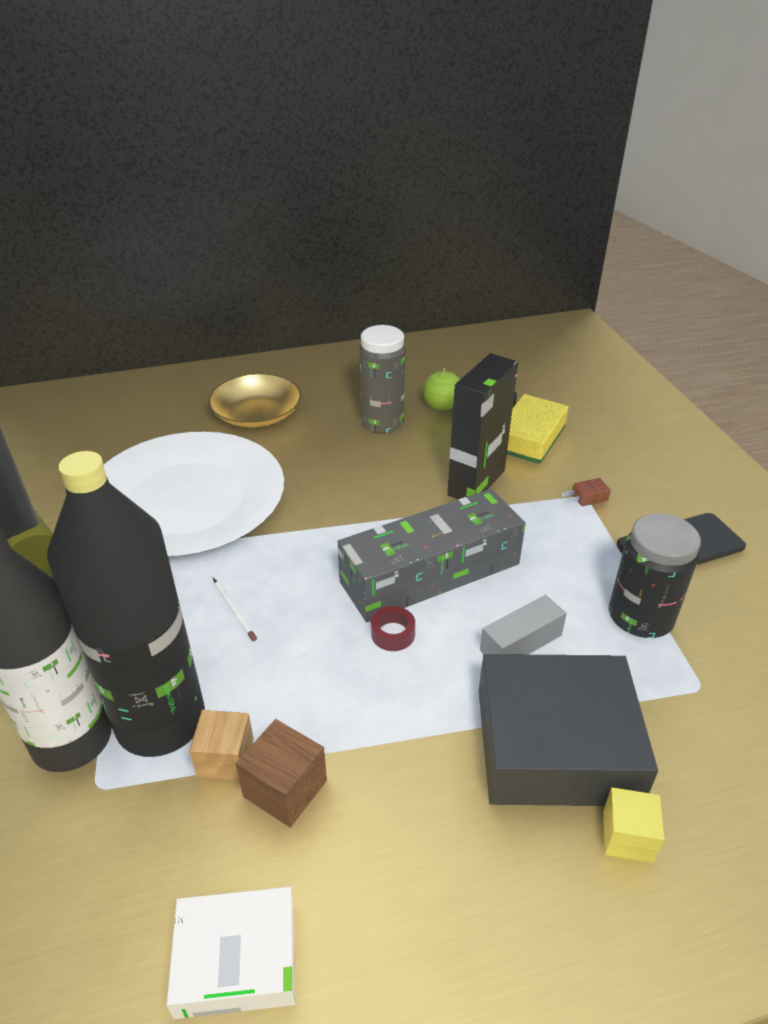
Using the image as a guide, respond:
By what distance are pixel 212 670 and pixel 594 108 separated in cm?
103.3

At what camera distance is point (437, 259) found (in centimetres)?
131.2

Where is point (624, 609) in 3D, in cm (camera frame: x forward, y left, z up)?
(83.0, -25.6, -10.4)

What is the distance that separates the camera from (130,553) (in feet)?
1.939

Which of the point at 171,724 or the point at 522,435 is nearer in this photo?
the point at 171,724

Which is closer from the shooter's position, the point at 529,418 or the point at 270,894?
the point at 270,894

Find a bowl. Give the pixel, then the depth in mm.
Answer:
(255, 399), 1208 mm

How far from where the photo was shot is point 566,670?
0.737m

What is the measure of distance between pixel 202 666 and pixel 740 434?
2.410m

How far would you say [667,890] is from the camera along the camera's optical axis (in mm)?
639

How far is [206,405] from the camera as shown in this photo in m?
1.203

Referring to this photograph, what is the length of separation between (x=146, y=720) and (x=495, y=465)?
0.551 meters

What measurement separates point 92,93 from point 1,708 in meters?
0.790

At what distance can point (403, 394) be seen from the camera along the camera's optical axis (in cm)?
111.8

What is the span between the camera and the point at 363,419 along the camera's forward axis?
1140 millimetres

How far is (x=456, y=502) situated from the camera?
916 millimetres

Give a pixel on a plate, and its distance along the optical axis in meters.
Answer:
(199,486), 1.042 meters

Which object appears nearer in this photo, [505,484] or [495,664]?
[495,664]

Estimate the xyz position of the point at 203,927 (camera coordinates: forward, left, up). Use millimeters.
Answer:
(589, 136, -314)
